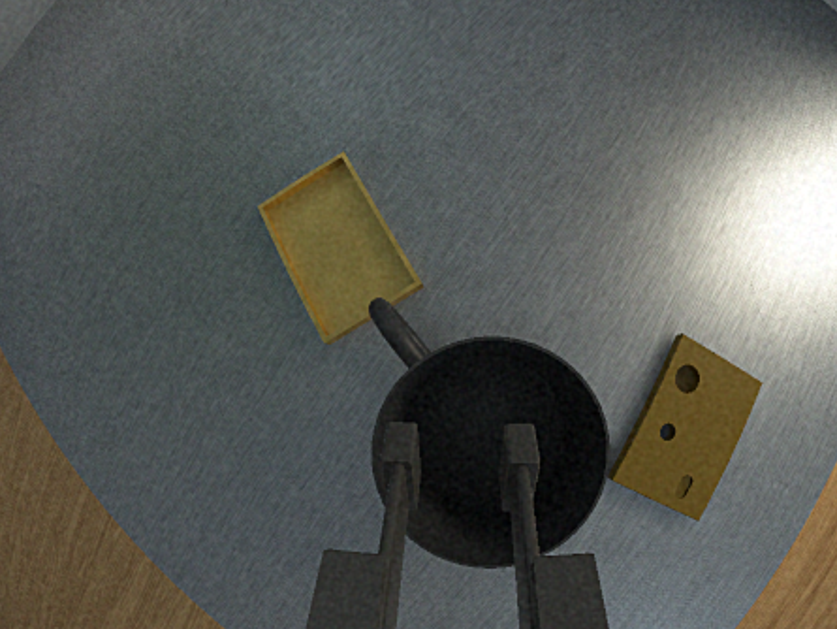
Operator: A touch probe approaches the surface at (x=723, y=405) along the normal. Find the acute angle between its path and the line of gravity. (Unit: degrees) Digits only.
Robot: 0
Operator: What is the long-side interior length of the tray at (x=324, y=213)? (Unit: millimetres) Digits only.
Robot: 96
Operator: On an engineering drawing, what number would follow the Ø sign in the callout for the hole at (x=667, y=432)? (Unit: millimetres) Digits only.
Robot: 11
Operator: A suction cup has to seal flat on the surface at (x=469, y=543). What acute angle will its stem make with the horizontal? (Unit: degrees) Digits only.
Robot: 1
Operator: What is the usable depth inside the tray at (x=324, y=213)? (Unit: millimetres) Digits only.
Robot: 8
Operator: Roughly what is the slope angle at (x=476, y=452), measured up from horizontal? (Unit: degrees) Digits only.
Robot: 0
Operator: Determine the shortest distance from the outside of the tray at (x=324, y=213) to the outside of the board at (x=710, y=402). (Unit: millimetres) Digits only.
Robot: 150
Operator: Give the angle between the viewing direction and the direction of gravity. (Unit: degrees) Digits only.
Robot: 11
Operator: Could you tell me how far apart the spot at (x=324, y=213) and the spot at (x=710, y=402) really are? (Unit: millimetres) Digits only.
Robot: 265
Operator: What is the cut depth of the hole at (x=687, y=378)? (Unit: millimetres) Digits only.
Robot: 8
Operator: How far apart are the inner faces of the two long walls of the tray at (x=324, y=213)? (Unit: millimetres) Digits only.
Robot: 61
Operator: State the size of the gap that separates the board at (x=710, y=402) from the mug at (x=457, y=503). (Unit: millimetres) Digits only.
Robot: 33
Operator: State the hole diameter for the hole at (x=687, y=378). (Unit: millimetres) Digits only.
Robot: 17
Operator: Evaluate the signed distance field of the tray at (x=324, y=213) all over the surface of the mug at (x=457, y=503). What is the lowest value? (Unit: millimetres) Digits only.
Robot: 18
